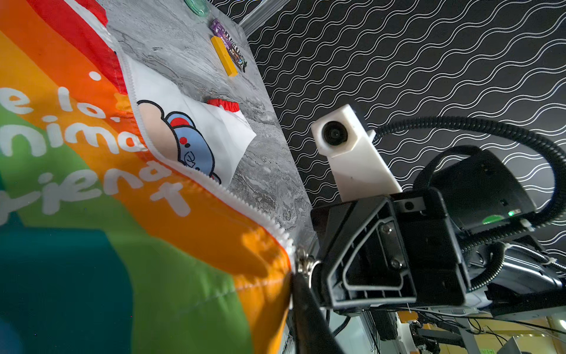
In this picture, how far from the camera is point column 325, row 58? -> about 65.4 cm
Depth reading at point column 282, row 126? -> about 76.0 cm
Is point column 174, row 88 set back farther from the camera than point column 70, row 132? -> yep
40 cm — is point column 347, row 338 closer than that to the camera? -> nope
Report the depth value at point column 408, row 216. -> about 14.9 cm
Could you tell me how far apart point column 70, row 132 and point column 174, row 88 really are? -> about 15.0 cm
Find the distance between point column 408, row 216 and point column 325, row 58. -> about 62.9 cm
